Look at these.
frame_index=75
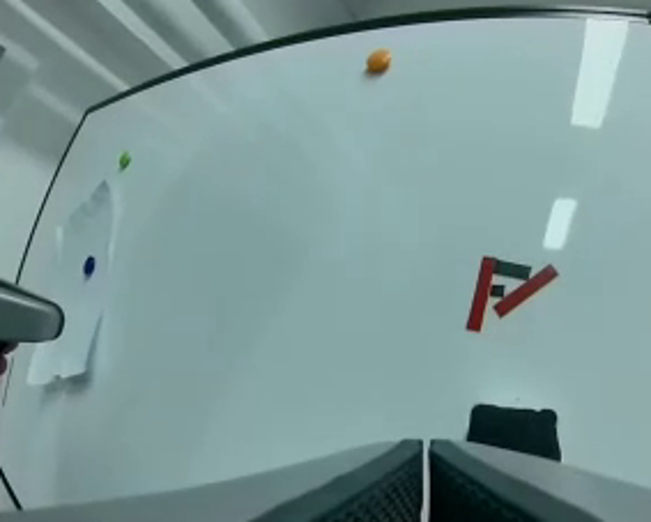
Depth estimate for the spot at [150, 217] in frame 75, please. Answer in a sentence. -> In camera coordinates, the spot at [150, 217] in frame 75 has a depth of 19.1 inches.
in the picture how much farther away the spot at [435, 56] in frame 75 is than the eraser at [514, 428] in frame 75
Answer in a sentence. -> Compared with the eraser at [514, 428] in frame 75, the spot at [435, 56] in frame 75 is farther from the lens by 6.2 inches.
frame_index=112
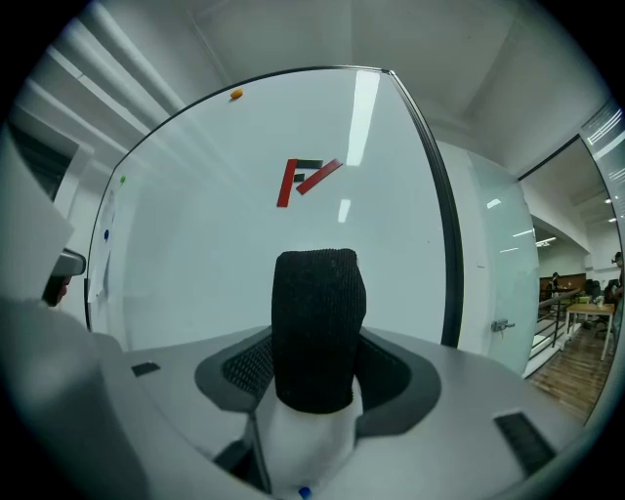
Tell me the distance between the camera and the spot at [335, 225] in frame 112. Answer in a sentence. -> The range from the camera to the spot at [335, 225] in frame 112 is 4.8 inches.
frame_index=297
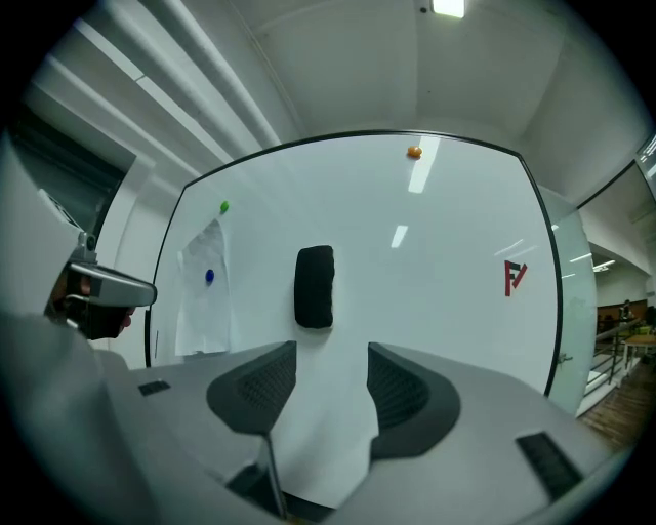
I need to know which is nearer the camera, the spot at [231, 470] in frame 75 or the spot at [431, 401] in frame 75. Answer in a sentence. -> Comparing the spot at [231, 470] in frame 75 and the spot at [431, 401] in frame 75, the smaller distance from the camera belongs to the spot at [431, 401] in frame 75.
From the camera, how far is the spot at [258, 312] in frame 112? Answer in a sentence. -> The range from the camera to the spot at [258, 312] in frame 112 is 4.6 inches.
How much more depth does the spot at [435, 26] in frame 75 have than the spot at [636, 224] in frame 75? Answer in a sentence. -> The distance from the camera to the spot at [435, 26] in frame 75 exceeds that to the spot at [636, 224] in frame 75 by 6.3 inches.
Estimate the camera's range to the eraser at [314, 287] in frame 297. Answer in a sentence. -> The camera sees the eraser at [314, 287] in frame 297 at a depth of 7.9 inches.
